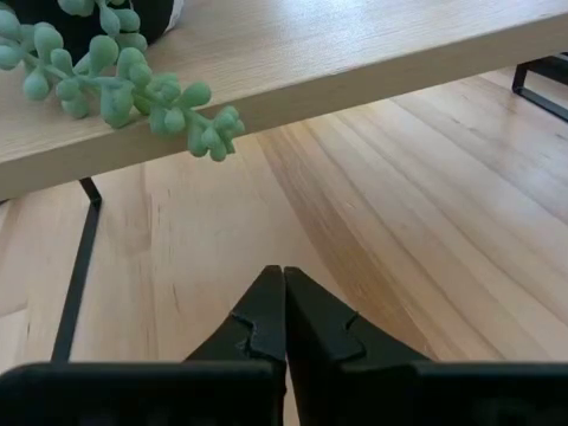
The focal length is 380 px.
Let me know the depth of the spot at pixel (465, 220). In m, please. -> 0.266 metres
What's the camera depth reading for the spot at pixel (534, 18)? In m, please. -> 0.132 metres
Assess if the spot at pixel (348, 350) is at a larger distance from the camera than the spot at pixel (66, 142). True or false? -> false
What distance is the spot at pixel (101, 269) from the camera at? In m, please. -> 0.270 metres
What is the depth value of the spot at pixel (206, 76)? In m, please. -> 0.135 metres
